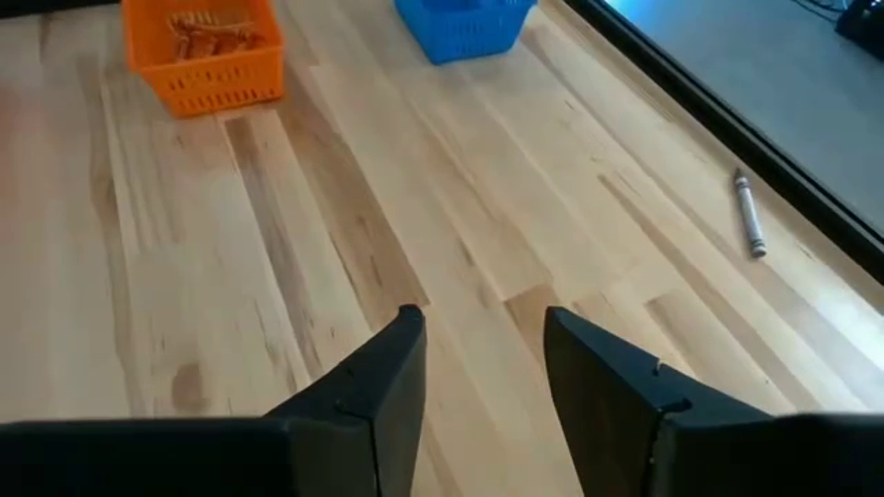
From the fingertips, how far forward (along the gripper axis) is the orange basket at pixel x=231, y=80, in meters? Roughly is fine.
Approx. 0.29 m.
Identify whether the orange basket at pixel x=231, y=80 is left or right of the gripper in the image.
I'm going with left.
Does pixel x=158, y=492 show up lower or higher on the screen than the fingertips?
Pixel x=158, y=492 is lower in the 2D image.
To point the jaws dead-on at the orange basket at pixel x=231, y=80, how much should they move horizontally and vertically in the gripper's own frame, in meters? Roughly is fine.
The sideways and vertical offset from the gripper's axis to the orange basket at pixel x=231, y=80 is 0.19 m to the left and 0.06 m up.
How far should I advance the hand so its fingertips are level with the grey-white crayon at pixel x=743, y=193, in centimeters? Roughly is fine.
The grey-white crayon at pixel x=743, y=193: 27 cm.
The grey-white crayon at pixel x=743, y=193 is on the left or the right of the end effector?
Right, that's it.
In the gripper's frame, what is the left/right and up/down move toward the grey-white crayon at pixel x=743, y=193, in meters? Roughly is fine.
The gripper should go 0.24 m to the right and 0.03 m down.
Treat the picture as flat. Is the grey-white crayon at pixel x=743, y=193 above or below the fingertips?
In the picture, the grey-white crayon at pixel x=743, y=193 is above the fingertips.
